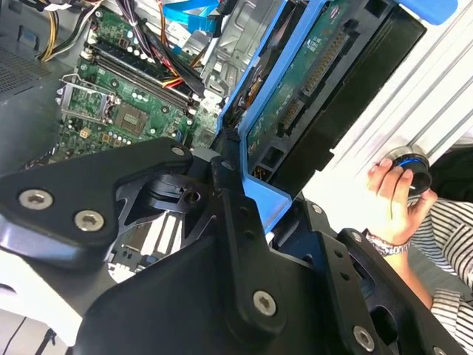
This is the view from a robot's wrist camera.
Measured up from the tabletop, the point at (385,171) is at 3 cm.
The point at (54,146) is 0 cm above the tabletop.
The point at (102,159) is 34 cm above the tabletop.
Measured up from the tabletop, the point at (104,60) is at 2 cm.
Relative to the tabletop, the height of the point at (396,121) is 0 cm.
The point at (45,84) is 6 cm above the tabletop.
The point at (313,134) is 31 cm above the tabletop.
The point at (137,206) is 33 cm above the tabletop.
